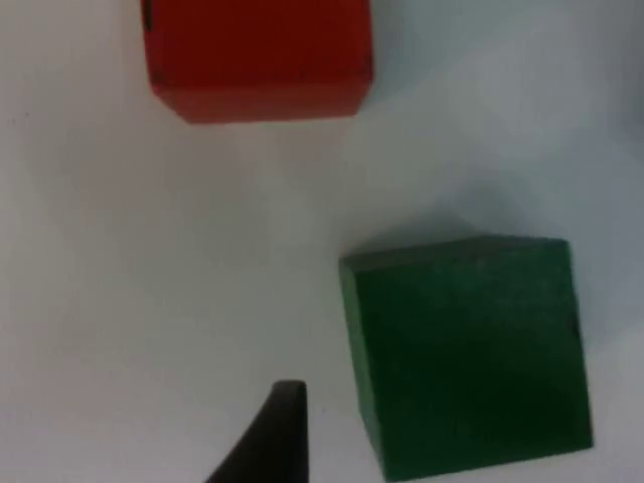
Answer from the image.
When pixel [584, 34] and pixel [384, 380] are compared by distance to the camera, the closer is pixel [384, 380].
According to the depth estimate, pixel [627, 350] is 18.7 centimetres from the camera.
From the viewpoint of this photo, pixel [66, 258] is 17.8 centimetres away.
